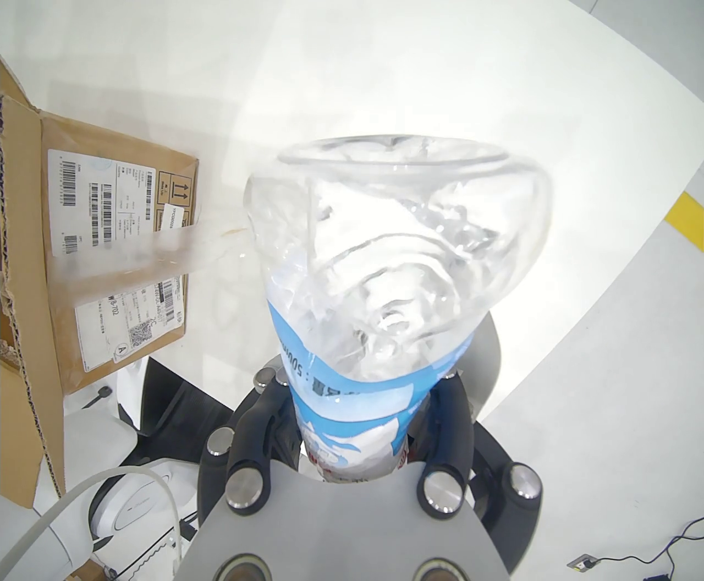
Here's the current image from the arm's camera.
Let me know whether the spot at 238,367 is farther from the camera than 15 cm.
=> yes
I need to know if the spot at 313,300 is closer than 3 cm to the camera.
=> no
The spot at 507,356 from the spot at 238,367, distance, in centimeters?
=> 35.2 cm
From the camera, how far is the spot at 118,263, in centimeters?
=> 24.4 cm
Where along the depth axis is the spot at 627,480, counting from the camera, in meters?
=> 0.879 m
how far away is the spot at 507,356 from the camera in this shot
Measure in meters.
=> 0.297 m
